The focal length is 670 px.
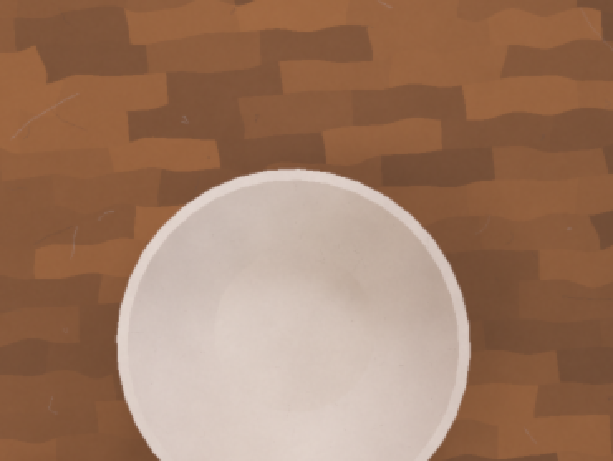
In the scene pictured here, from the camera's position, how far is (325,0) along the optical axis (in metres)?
0.221

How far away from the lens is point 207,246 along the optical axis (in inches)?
8.17

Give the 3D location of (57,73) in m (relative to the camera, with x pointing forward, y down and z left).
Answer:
(0.223, -0.053, 0.084)

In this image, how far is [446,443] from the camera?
0.727 feet

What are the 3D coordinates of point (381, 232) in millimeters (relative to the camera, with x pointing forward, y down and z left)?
(202, 1, -23)

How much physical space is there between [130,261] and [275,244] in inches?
1.97

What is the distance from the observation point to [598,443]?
221 millimetres

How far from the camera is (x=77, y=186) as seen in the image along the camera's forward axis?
0.732 ft

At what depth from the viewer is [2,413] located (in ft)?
0.735

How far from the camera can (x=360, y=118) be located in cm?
22.1

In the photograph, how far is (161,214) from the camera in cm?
22.3

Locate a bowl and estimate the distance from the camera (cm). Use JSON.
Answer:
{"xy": [294, 345], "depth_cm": 21.8}
